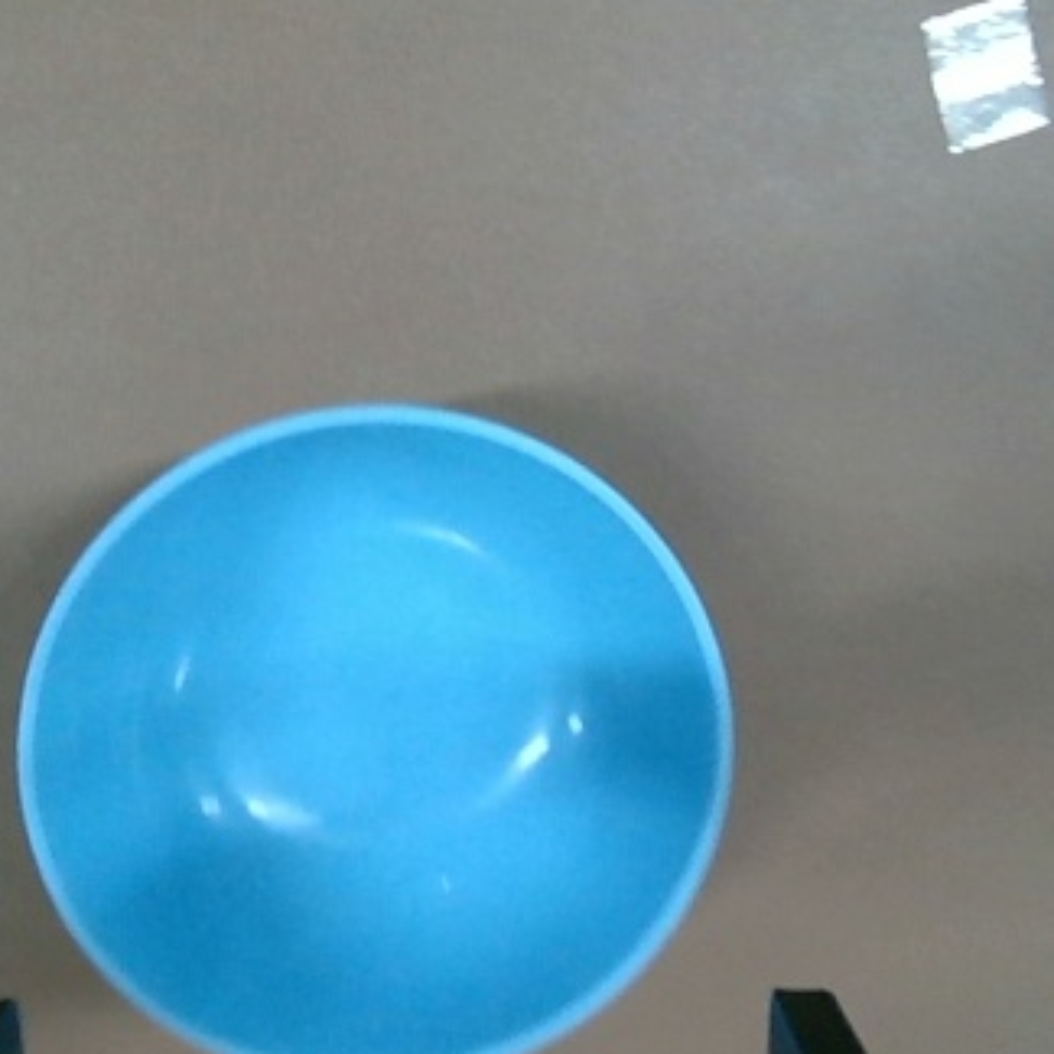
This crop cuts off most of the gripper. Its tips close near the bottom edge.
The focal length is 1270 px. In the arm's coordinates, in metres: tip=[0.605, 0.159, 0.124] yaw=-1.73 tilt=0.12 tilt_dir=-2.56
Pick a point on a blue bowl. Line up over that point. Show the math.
Blue bowl: at (375, 743)
Spot straight below the gripper: (390, 726)
Error right in the picture ≈ -0.003 m
Error up in the picture ≈ -0.004 m
Picture right, in the arm's axes = (cos(yaw), sin(yaw)) = (cos(-1.73), sin(-1.73)) = (-0.159, -0.987)
Picture up, in the arm's axes = (-sin(yaw), cos(yaw)) = (0.987, -0.159)
Move = error right * picture right + error up * picture up = -0.003 * (-0.159, -0.987) + (-0.004) * (0.987, -0.159) = (-0.003, 0.004) m
New position = tip + move = (0.605, 0.159) + (-0.003, 0.004) = (0.602, 0.163) m
Distance to move = sqrt((-0.003)^2 + 0.004^2) = 0.005 m
Lined up before the move (within 0.02 m)? 0.005 < 0.02, so yes
